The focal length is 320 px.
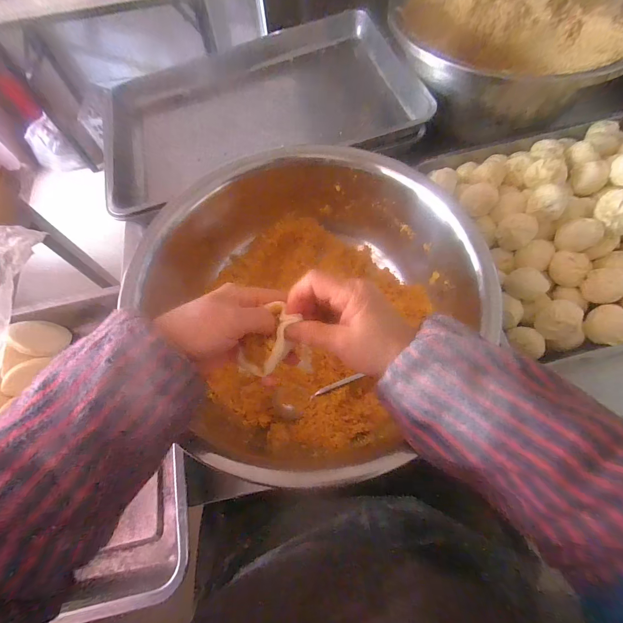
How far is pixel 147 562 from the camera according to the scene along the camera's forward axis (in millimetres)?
380

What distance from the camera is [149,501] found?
1.307 ft

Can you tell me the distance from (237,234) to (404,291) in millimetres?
272

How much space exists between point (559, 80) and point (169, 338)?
673 millimetres

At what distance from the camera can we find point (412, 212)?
0.438 m

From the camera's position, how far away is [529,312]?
0.429 meters

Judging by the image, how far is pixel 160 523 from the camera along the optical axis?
391 millimetres

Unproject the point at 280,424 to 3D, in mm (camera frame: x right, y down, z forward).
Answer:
(-40, 145, 407)

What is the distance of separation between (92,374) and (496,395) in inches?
11.17

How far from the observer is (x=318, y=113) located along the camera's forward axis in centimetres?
66.1

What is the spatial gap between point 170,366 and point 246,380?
0.217 m

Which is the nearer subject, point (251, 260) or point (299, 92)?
point (251, 260)

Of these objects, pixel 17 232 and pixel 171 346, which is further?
pixel 17 232

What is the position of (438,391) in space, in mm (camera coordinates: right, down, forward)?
(95, 60, 236)

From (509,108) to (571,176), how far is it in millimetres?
163

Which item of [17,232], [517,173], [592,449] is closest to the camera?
[592,449]

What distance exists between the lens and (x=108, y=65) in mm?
1536

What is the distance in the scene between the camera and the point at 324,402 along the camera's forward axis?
0.416 metres

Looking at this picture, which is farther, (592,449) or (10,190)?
(10,190)

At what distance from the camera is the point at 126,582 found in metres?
0.343

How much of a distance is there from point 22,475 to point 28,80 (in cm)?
204.4

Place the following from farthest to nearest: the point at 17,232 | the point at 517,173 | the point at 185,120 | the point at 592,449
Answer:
the point at 185,120 > the point at 17,232 > the point at 517,173 > the point at 592,449

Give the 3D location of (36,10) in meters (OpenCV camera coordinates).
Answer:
(-1.132, -1.237, 1.301)
